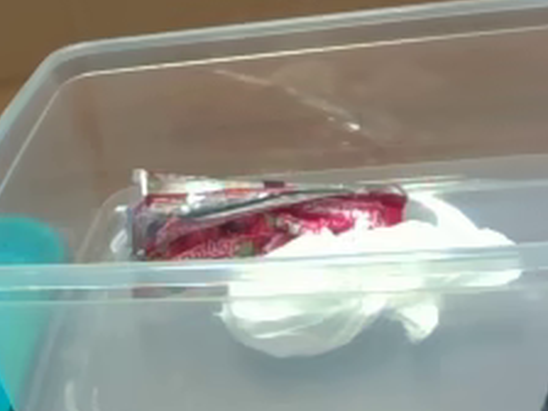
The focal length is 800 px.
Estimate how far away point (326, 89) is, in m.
0.407
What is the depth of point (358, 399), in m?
0.307
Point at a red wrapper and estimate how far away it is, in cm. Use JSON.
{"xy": [201, 218], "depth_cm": 34.8}
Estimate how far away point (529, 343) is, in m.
0.246
